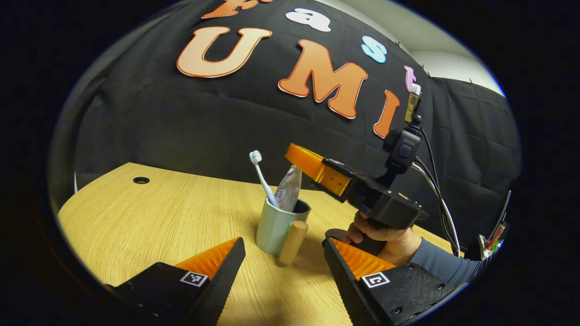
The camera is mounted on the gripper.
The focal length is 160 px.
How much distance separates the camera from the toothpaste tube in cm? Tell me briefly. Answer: Approximately 25 centimeters.
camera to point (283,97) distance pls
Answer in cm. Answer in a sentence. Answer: I'd estimate 53 centimeters.
